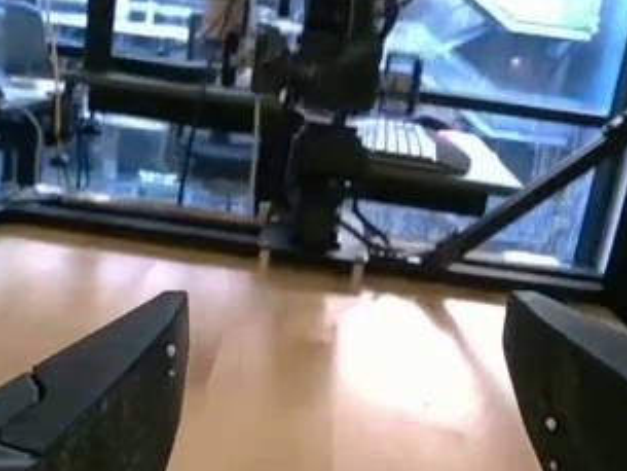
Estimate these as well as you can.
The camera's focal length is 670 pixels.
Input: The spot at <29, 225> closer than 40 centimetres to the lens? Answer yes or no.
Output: no
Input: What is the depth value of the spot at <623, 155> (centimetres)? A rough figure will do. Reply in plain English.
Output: From where the picture was taken, the spot at <623, 155> is about 78 centimetres away.
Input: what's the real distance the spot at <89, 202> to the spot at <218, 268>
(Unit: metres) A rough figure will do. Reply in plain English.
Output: Taking depth into account, the spot at <89, 202> and the spot at <218, 268> are 0.21 metres apart.
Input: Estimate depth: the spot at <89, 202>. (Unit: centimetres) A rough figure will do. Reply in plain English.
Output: Relative to the camera, the spot at <89, 202> sits at a depth of 83 centimetres.
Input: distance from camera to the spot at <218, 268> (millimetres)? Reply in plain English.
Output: Relative to the camera, the spot at <218, 268> sits at a depth of 740 millimetres.
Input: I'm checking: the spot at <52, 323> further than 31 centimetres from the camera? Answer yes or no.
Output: yes
